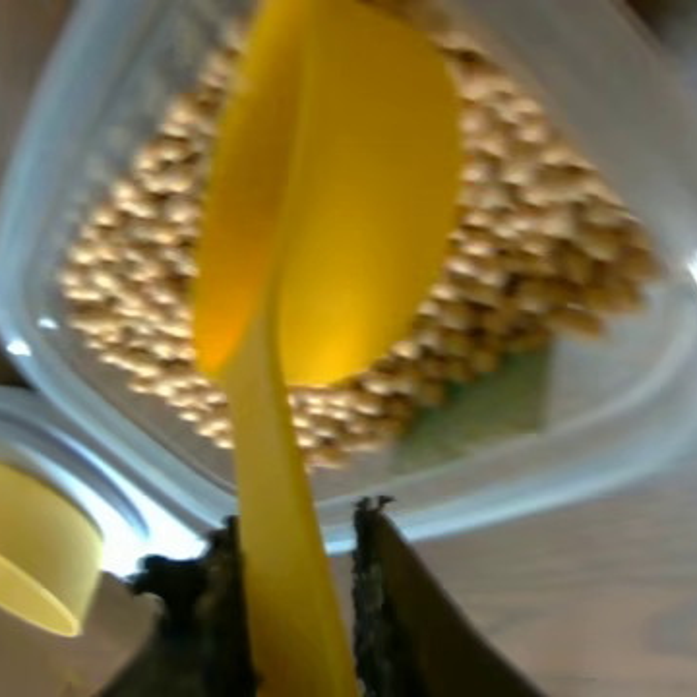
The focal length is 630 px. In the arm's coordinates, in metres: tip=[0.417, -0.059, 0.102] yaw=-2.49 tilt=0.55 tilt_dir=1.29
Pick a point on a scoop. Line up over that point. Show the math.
Scoop: pixel (337, 144)
Going straight down, the gripper lands at: (429, 301)
Error right in the image ≈ -0.015 m
Error up in the image ≈ 0.044 m
Image right, in the arm's axes = (cos(yaw), sin(yaw)) = (cos(-2.49), sin(-2.49)) = (-0.795, -0.606)
Image up, in the arm's axes = (-sin(yaw), cos(yaw)) = (0.606, -0.795)
Move = error right × image right + error up × image up = -0.015 × (-0.795, -0.606) + 0.044 × (0.606, -0.795) = (0.039, -0.026) m
Goal = tip + move = (0.417, -0.059) + (0.039, -0.026) = (0.456, -0.085) m
Distance to move = √(0.039² + (-0.026)²) = 0.047 m
Lined up before the move (within 0.02 m)? 0.047 ≥ 0.02, so no
